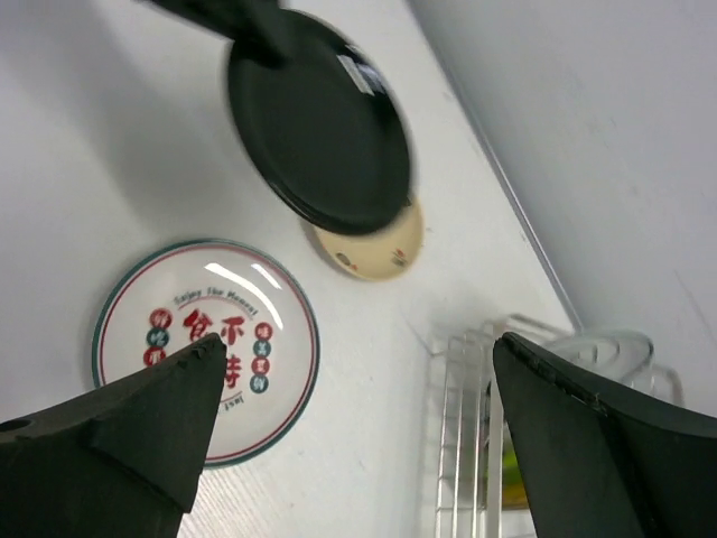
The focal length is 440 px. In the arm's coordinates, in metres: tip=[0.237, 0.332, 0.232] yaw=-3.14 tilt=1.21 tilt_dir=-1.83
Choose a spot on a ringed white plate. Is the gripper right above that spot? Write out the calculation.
Ringed white plate: at (197, 288)
Where the gripper would land: (183, 377)
Offset right in the picture ~ 0.002 m
Offset up in the picture ~ 0.069 m
Picture right, in the arm's axes = (cos(yaw), sin(yaw)) = (cos(-3.14), sin(-3.14)) = (-1.000, -0.002)
Picture up, in the arm's axes = (-sin(yaw), cos(yaw)) = (0.002, -1.000)
Move = offset right * picture right + offset up * picture up = 0.002 * (-1.000, -0.002) + 0.069 * (0.002, -1.000) = (-0.002, -0.069) m
Target = tip + move = (0.237, 0.332) + (-0.002, -0.069) = (0.235, 0.263) m
Distance to move = sqrt((-0.002)**2 + (-0.069)**2) = 0.069 m
Lined up (within 0.02 m)? 0.069 >= 0.02, so no
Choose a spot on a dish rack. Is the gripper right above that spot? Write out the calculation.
Dish rack: at (466, 493)
Where the gripper would land: (183, 377)
Offset right in the picture ~ 0.311 m
Offset up in the picture ~ -0.116 m
Picture right, in the arm's axes = (cos(yaw), sin(yaw)) = (cos(-3.14), sin(-3.14)) = (-1.000, -0.002)
Picture up, in the arm's axes = (-sin(yaw), cos(yaw)) = (0.002, -1.000)
Move = offset right * picture right + offset up * picture up = 0.311 * (-1.000, -0.002) + (-0.116) * (0.002, -1.000) = (-0.311, 0.115) m
Target = tip + move = (0.237, 0.332) + (-0.311, 0.115) = (-0.074, 0.447) m
Distance to move = sqrt((-0.311)**2 + 0.115**2) = 0.332 m
Lined up (within 0.02 m)? 0.332 >= 0.02, so no
